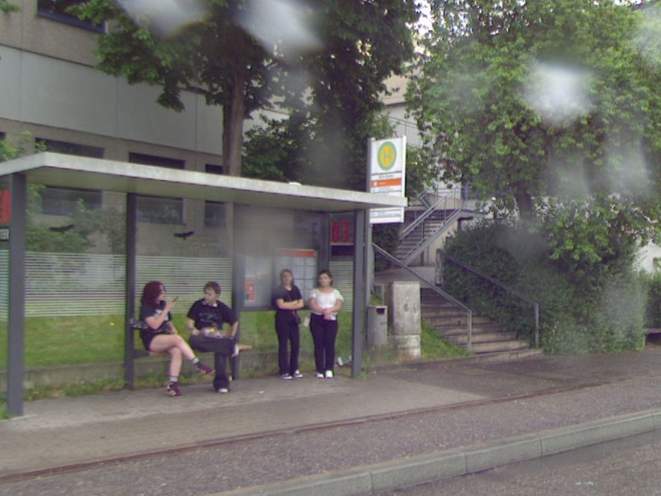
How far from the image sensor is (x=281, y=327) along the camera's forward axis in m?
10.7

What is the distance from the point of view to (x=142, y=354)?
9.47 metres

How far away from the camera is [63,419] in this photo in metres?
7.77

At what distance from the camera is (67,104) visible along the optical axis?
20.3 metres

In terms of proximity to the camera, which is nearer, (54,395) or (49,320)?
(54,395)

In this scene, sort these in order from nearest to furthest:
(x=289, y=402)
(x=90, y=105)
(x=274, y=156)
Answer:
(x=289, y=402)
(x=274, y=156)
(x=90, y=105)

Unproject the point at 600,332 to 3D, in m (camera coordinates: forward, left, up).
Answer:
(15.19, -5.76, -1.71)

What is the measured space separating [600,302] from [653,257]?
19.5ft

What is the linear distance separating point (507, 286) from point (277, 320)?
633 cm

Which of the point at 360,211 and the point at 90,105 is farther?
the point at 90,105

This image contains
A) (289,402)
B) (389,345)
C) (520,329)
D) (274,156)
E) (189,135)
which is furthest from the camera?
(189,135)

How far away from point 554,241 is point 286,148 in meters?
8.26

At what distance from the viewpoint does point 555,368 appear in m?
12.2

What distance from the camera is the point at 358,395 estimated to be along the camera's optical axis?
368 inches

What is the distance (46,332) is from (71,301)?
1920 mm

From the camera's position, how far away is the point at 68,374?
9535 millimetres

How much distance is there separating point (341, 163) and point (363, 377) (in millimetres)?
10972

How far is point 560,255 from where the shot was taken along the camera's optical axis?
1563cm

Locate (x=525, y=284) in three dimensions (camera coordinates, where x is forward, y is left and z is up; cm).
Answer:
(1506, -406, -72)

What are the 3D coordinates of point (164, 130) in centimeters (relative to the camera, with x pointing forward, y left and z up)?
(2208, 451, 313)

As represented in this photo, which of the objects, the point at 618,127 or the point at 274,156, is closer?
the point at 618,127

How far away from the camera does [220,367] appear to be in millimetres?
9541

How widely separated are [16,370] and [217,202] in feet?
11.1
